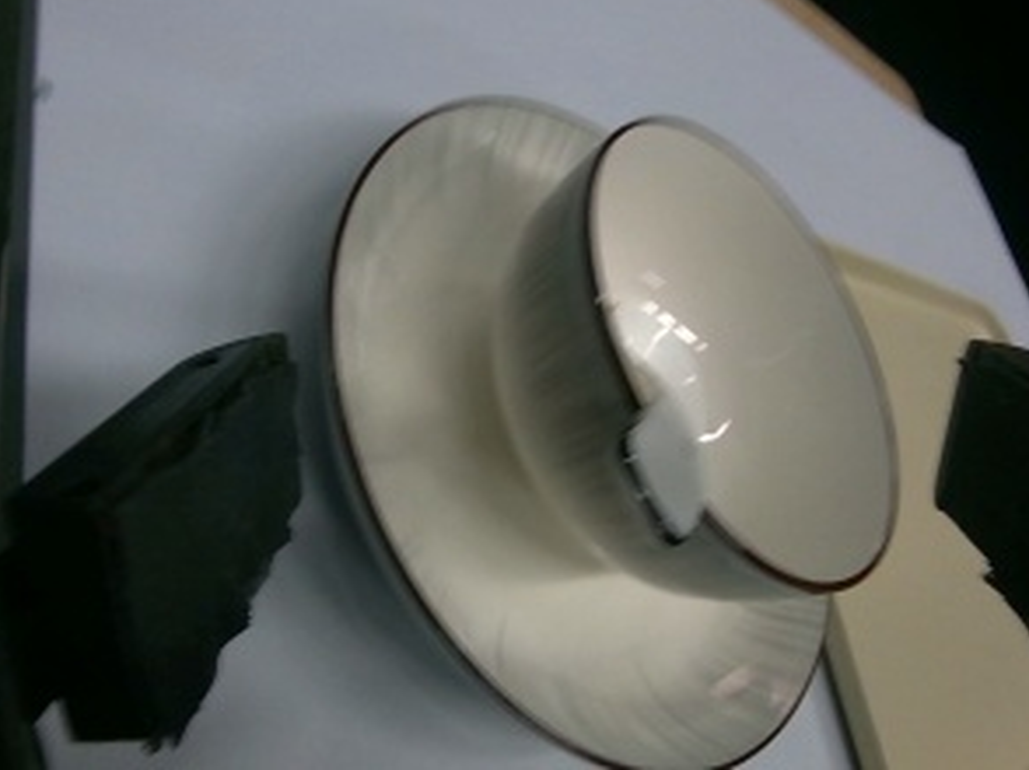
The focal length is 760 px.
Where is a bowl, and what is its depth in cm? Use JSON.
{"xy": [722, 299], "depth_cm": 21.5}
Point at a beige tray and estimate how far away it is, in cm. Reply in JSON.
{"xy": [960, 701], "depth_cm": 32.3}
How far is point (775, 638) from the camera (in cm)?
21.1
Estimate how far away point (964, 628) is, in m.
0.35
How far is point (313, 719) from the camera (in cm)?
14.4
